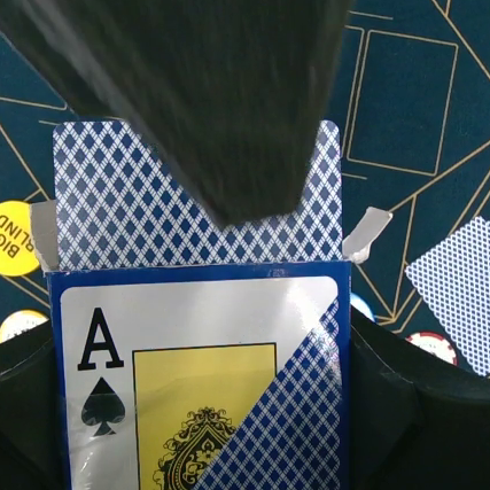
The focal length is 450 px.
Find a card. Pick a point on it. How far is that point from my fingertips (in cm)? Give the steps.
Where the fingertips would meet: at (215, 297), depth ≈ 14.9 cm
Card: at (175, 352), depth ≈ 9.6 cm
Forward = object depth − fingertip depth = 9.6 − 14.9 = -5.3 cm
Right of the fingertips ≈ -0.6 cm
Down from the fingertips ≈ 0.5 cm
Distance = √(forward² + right² + down²) = √((-5.3)² + (-0.6)² + 0.5²) = 5.4 cm
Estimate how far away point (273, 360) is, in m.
0.10
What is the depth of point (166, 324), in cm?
9.5
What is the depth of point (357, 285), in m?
0.30
